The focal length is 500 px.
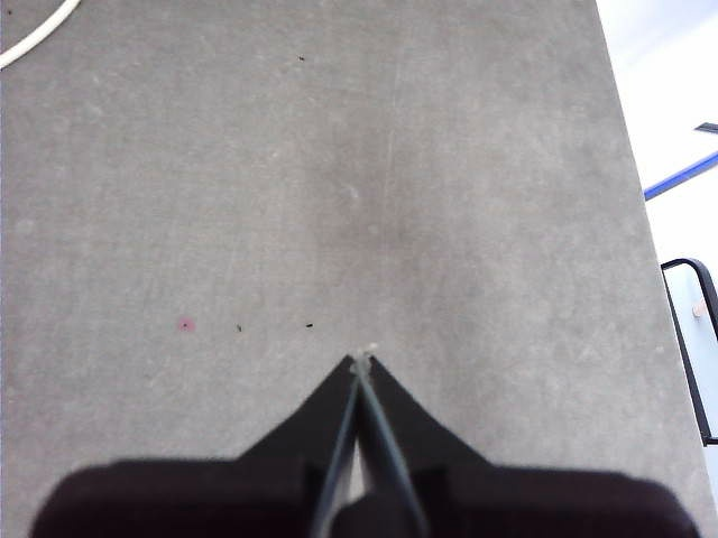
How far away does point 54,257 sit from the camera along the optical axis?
343 mm

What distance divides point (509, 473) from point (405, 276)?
1.228ft

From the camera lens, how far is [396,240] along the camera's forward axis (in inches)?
17.27

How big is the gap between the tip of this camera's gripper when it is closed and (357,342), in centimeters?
26.8

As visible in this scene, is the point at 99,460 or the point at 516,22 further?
the point at 516,22

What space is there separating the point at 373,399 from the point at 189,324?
0.946 ft

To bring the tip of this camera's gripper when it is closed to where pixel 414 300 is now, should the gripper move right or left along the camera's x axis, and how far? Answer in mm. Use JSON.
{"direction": "right", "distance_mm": 39}

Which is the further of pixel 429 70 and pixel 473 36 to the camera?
pixel 473 36

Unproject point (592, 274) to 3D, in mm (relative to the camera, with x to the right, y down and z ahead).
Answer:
(223, 7, 503)

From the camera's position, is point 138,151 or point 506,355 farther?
point 506,355

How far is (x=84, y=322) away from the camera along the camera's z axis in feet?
1.111

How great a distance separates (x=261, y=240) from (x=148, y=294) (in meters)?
0.091

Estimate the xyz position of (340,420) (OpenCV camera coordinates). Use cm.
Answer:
(-0.5, 2.8, 9.2)

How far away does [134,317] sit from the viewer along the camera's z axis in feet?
1.147

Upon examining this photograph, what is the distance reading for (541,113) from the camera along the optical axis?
54.6 cm

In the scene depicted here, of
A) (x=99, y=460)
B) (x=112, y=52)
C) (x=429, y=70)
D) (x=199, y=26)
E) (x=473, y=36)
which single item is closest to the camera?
(x=99, y=460)

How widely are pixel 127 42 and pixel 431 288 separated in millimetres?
319

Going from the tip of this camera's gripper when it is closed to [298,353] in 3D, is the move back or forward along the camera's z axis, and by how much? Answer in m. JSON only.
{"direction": "forward", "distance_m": 0.248}

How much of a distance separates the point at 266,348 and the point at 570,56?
1.592ft

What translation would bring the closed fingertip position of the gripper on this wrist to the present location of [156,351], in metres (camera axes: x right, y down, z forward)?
(-0.145, 0.032, 0.215)

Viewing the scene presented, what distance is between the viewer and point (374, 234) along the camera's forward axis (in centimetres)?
43.3

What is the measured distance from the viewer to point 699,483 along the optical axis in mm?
472

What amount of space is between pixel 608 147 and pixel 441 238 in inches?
10.00

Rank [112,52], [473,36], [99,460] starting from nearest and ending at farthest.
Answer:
[99,460], [112,52], [473,36]

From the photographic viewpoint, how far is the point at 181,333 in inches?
14.06

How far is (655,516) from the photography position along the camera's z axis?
0.054 m

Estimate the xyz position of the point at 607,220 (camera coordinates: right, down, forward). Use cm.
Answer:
(25.1, -4.9, 53.2)
